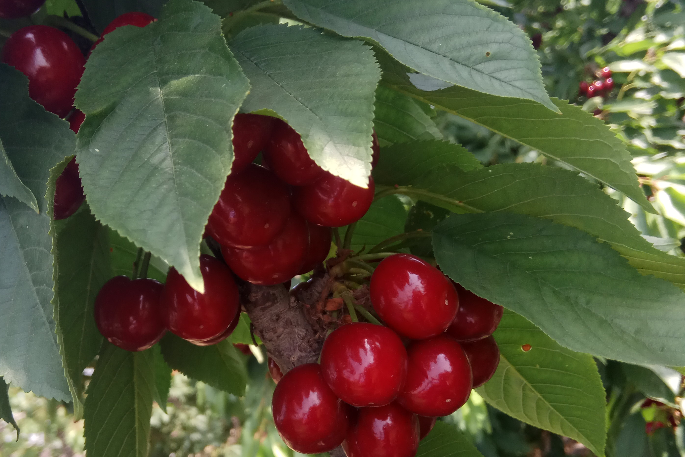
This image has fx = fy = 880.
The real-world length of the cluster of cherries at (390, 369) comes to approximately 3 inches.
